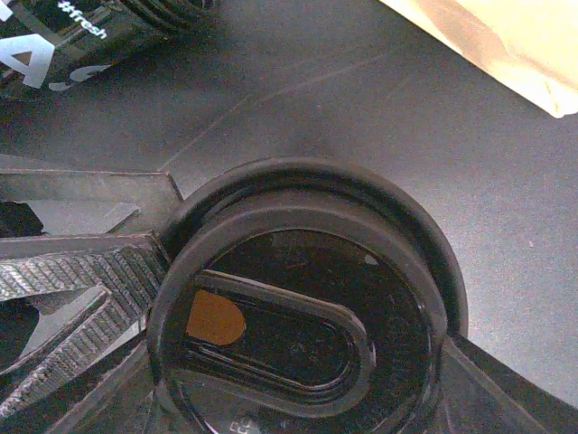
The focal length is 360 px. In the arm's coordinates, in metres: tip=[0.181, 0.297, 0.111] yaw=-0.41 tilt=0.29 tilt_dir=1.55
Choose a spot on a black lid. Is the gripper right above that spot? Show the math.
Black lid: at (307, 308)
Where the gripper would land: (295, 341)
Offset right in the image ≈ 0.004 m
Offset up in the image ≈ 0.016 m
Image right, in the arm's axes = (cos(yaw), sin(yaw)) = (cos(-0.41), sin(-0.41)) = (0.917, -0.399)
Image up, in the arm's axes = (-sin(yaw), cos(yaw)) = (0.399, 0.917)
Move = offset right × image right + offset up × image up = 0.004 × (0.917, -0.399) + 0.016 × (0.399, 0.917) = (0.010, 0.013) m
New position = tip + move = (0.181, 0.297) + (0.010, 0.013) = (0.191, 0.310) m
Distance to move = √(0.010² + 0.013²) = 0.016 m
Lined up (within 0.02 m)? 0.016 < 0.02, so yes
